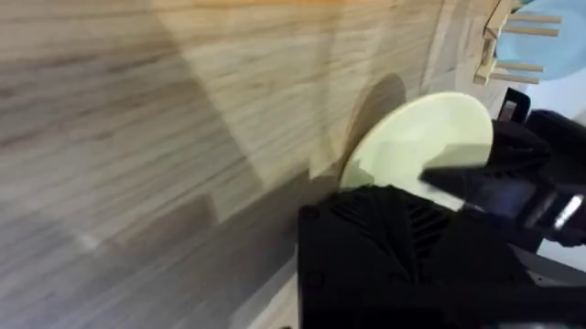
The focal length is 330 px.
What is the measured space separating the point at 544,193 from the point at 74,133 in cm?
24.7

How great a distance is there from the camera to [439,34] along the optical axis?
262 mm

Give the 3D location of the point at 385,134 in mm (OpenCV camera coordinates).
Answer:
(53, -19, 188)

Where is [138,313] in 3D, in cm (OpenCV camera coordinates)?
(-4.7, 4.5, 10.3)

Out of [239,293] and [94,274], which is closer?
[94,274]

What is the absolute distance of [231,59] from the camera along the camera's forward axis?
0.100 meters

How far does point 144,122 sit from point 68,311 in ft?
0.167

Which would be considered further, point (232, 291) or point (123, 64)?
point (232, 291)

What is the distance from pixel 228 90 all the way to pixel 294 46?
35 millimetres

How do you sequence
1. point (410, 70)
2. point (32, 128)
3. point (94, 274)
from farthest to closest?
1. point (410, 70)
2. point (94, 274)
3. point (32, 128)

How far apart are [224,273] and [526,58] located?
19.25 inches

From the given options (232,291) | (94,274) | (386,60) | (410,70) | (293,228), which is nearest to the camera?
(94,274)

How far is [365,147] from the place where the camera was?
0.187 meters

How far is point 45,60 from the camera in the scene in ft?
0.209

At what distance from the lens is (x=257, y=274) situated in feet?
0.502

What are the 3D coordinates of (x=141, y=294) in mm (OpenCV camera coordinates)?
(-45, 38, 101)

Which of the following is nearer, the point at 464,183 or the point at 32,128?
the point at 32,128

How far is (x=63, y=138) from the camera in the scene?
0.070 meters

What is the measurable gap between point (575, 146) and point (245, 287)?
251 mm

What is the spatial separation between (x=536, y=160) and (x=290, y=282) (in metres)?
0.191

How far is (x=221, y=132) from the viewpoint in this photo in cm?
10.6

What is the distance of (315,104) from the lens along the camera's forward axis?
0.481 feet

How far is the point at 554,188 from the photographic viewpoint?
20.5 cm
